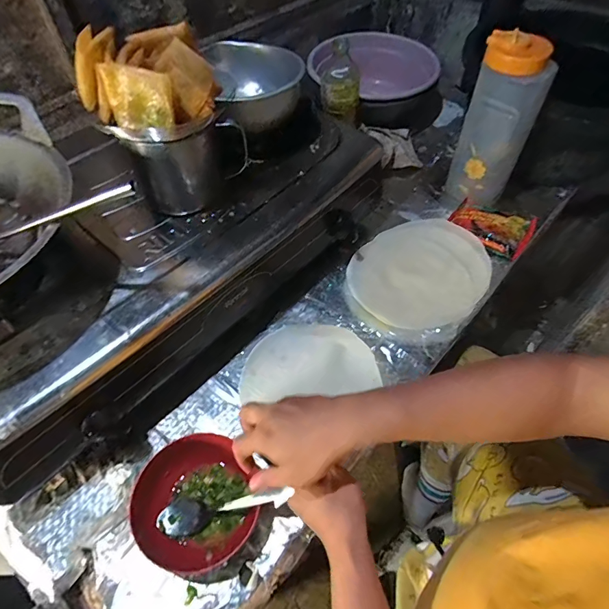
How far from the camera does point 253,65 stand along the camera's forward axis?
0.67 metres

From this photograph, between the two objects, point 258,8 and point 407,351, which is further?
point 258,8

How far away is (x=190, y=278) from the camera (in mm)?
507

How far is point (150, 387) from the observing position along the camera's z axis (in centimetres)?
51.8

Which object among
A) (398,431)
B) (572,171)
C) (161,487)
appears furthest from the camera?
(572,171)

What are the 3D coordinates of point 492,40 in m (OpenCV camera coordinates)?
(0.295, -0.415, 0.633)

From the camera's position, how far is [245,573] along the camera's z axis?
461 millimetres

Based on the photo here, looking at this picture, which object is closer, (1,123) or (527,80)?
(1,123)

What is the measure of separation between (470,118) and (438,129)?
0.29 m

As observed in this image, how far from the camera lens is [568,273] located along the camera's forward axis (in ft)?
4.10

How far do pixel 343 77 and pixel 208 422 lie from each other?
656mm

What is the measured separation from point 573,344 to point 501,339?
743 millimetres

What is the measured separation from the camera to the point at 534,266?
1265 millimetres

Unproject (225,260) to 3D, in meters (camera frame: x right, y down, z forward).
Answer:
(-0.104, -0.058, 0.529)

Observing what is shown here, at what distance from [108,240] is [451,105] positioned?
91.9 centimetres

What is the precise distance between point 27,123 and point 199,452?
1.490 feet

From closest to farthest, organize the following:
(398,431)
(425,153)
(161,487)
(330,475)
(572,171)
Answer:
(398,431) < (330,475) < (161,487) < (572,171) < (425,153)

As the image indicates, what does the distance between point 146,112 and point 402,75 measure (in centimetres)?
80.3

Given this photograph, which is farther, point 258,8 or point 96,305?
point 258,8

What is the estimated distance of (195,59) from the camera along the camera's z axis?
0.45 metres

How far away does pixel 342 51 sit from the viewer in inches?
29.94

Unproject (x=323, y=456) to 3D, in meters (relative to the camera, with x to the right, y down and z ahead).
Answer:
(0.017, 0.140, 0.372)

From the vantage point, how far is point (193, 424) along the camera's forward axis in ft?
1.85
